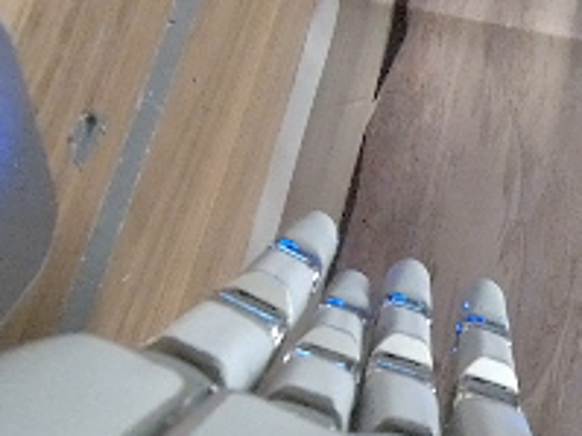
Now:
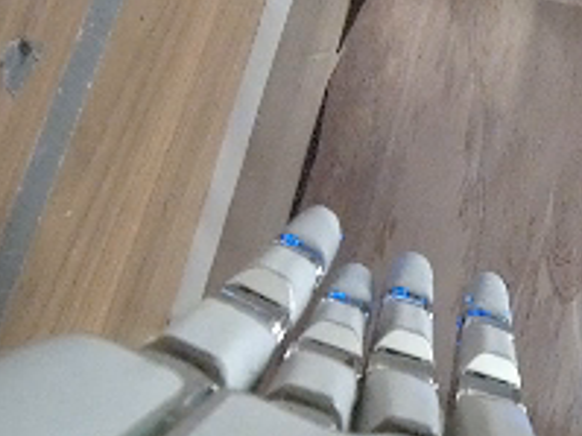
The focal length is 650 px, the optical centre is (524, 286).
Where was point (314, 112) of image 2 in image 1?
[352, 160]
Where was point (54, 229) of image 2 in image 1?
[112, 295]
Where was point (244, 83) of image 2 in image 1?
[283, 134]
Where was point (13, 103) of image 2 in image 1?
[79, 176]
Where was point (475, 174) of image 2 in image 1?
[514, 216]
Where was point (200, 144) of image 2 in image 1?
[243, 198]
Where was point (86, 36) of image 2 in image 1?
[145, 103]
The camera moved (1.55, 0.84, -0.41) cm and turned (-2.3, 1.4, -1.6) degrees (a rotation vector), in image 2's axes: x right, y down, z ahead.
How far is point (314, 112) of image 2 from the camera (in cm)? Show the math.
Same point in image 1: (352, 160)
Lens distortion: small, but non-square pixels can throw off triangulation
Depth by eye ~ 39.0 cm
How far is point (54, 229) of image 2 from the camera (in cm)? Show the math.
Same point in image 1: (112, 295)
Lens distortion: small
Without the rotation = (112, 295) rotated by (2.3, -1.4, 1.6) degrees = (89, 257)
Shift in x = 89 - 54 = 35 px
Pixels from centre = 89 - 524 = -435 px
Depth = (focal length * move right - pixels from centre * move ahead) / shift = (650 * 1.55 - (-435) * (-0.41)) / 35 = (1007.5 - 178.35) / 35 = 829.15 / 35 = 23.7 cm
